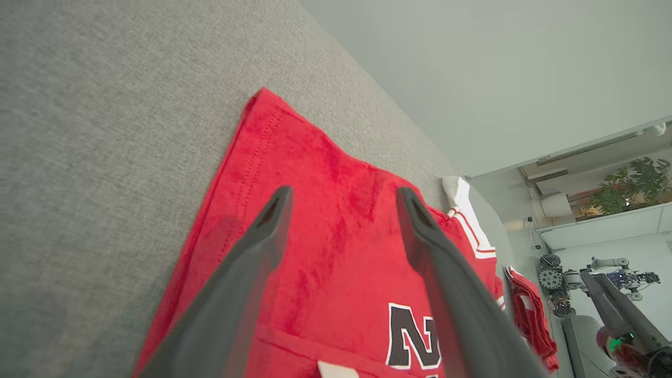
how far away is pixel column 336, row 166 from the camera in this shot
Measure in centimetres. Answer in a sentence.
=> Pixel column 336, row 166 lies at roughly 20.1 centimetres from the camera.
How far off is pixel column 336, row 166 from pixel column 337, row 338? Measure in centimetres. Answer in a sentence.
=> The distance from pixel column 337, row 338 to pixel column 336, row 166 is 11.7 centimetres.
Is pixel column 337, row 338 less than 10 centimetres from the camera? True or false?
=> False.
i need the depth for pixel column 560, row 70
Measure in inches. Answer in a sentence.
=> Pixel column 560, row 70 is at a depth of 22.1 inches.
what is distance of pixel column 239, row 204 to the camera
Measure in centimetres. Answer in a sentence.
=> Relative to the camera, pixel column 239, row 204 sits at a depth of 13.7 centimetres.
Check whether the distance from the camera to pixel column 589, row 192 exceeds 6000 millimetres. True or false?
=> False.
